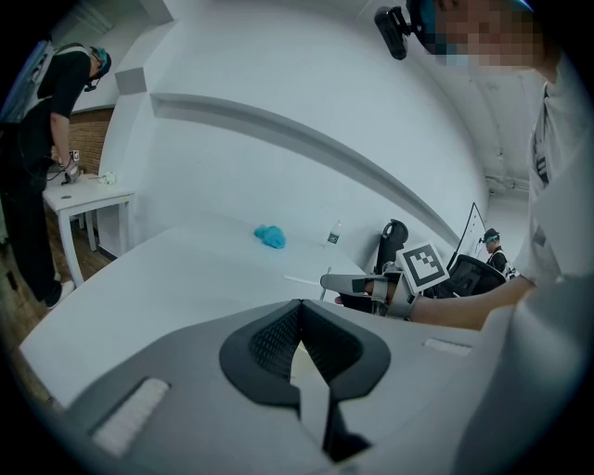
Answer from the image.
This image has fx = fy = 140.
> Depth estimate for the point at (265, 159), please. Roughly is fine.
92 centimetres
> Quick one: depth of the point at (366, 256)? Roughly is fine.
136 centimetres
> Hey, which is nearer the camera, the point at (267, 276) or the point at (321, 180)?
The point at (267, 276)
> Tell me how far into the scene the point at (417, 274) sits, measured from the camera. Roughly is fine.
15 centimetres
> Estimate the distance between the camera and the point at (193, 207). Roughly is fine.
91 centimetres
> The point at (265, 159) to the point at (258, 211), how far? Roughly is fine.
39 centimetres
